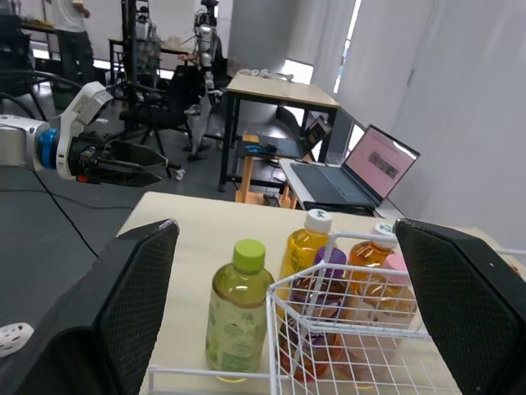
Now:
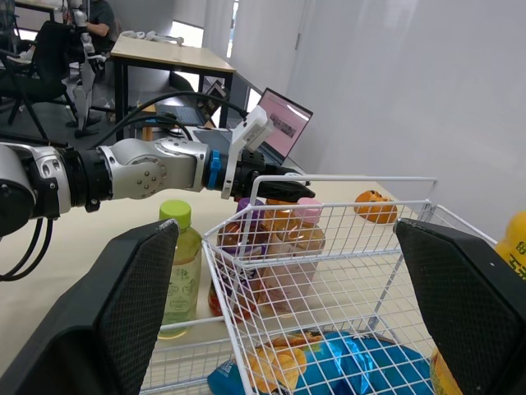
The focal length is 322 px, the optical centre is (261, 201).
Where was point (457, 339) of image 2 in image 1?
on the gripper
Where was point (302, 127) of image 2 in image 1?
[406, 168]
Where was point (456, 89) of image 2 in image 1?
out of view
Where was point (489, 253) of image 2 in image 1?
on the gripper
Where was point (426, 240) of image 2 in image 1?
on the gripper
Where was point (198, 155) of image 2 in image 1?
moved
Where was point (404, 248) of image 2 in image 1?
on the gripper
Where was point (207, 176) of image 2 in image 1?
moved
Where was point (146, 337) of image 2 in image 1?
on the gripper
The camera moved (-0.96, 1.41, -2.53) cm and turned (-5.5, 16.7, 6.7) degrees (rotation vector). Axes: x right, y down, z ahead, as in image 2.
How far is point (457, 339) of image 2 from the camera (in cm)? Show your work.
In image 1: it moves with the camera, so can't triangulate
Estimated depth ≈ 7.3 cm
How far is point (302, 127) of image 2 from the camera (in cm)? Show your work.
In image 1: (406, 168)
Lens distortion: small
With the camera's turn undone = (406, 168) rotated by (5.5, -16.7, -6.7) degrees = (299, 130)
Parallax in x = 299 - 302 = -3 px, too small to triangulate
Estimated depth ≈ 116.2 cm
